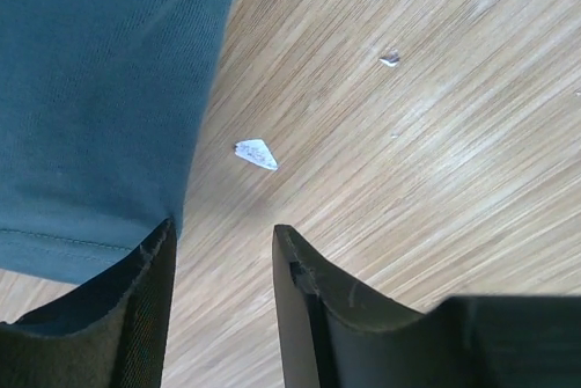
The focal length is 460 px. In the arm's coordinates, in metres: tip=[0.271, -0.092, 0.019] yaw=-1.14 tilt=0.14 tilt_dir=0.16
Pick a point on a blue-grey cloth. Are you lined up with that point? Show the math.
Blue-grey cloth: pixel (44, 30)
Going straight down, the gripper lands at: (226, 207)
Offset right in the image ≈ -0.042 m
Offset up in the image ≈ 0.068 m
Image right, in the arm's axes = (cos(yaw), sin(yaw)) = (cos(-1.14), sin(-1.14)) = (0.418, -0.909)
Image up, in the arm's axes = (-sin(yaw), cos(yaw)) = (0.909, 0.418)
Move = offset right × image right + offset up × image up = -0.042 × (0.418, -0.909) + 0.068 × (0.909, 0.418) = (0.044, 0.067) m
Target = tip + move = (0.271, -0.092) + (0.044, 0.067) = (0.315, -0.025) m
Distance to move = √(0.044² + 0.067²) = 0.080 m
Lined up (within 0.02 m)? 0.080 ≥ 0.02, so no
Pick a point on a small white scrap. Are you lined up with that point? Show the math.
Small white scrap: pixel (252, 149)
Going straight down, the gripper lands at: (226, 207)
Offset right in the image ≈ 0.009 m
Offset up in the image ≈ 0.026 m
Image right, in the arm's axes = (cos(yaw), sin(yaw)) = (cos(-1.14), sin(-1.14)) = (0.418, -0.909)
Image up, in the arm's axes = (-sin(yaw), cos(yaw)) = (0.909, 0.418)
Move = offset right × image right + offset up × image up = 0.009 × (0.418, -0.909) + 0.026 × (0.909, 0.418) = (0.027, 0.003) m
Target = tip + move = (0.271, -0.092) + (0.027, 0.003) = (0.298, -0.089) m
Distance to move = √(0.027² + 0.003²) = 0.027 m
Lined up (within 0.02 m)? 0.027 ≥ 0.02, so no
